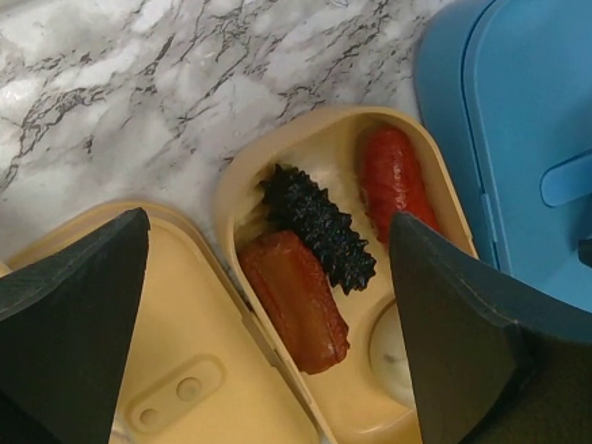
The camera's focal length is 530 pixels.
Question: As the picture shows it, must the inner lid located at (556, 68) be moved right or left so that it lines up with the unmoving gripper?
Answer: Left.

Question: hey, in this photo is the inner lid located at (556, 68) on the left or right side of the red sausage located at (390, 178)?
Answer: Right.

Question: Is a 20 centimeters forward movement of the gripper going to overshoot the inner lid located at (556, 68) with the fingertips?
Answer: Yes.

